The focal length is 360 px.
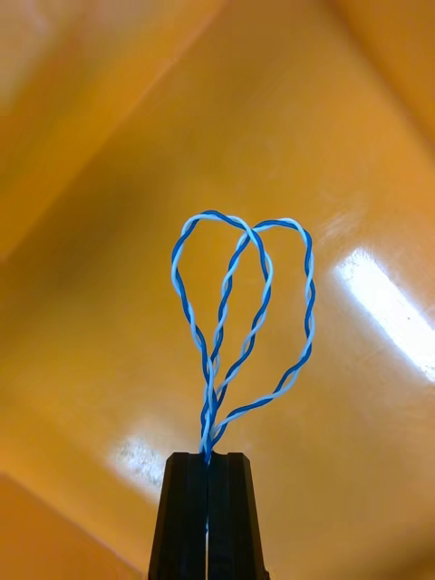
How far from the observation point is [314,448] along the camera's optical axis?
0.191m

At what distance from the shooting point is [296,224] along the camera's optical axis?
154mm

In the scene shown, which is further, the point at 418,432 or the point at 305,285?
the point at 418,432

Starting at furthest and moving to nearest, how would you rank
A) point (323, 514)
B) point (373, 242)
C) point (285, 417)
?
1. point (323, 514)
2. point (285, 417)
3. point (373, 242)

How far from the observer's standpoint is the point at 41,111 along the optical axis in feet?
0.463

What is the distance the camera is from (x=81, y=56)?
0.442 feet

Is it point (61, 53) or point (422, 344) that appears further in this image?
point (422, 344)

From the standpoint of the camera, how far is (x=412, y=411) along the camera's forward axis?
0.182m

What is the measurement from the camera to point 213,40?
13.3cm

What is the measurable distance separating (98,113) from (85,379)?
0.123 m

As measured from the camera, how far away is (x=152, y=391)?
18.2 centimetres

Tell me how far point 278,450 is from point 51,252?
0.154 meters

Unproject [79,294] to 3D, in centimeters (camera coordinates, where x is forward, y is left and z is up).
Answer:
(16.7, 6.1, -0.2)

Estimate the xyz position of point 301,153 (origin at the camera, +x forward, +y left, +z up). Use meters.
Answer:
(0.145, -0.037, 0.055)

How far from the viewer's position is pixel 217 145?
0.144 meters

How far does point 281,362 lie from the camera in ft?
0.574

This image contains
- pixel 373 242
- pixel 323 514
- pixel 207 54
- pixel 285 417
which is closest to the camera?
pixel 207 54

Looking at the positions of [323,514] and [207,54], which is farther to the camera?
[323,514]

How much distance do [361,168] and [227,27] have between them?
74 mm

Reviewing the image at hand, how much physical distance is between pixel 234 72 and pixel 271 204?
53 millimetres

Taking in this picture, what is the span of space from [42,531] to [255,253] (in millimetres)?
195

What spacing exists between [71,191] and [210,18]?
86mm

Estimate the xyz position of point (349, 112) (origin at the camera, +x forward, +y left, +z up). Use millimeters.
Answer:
(139, -55, 70)
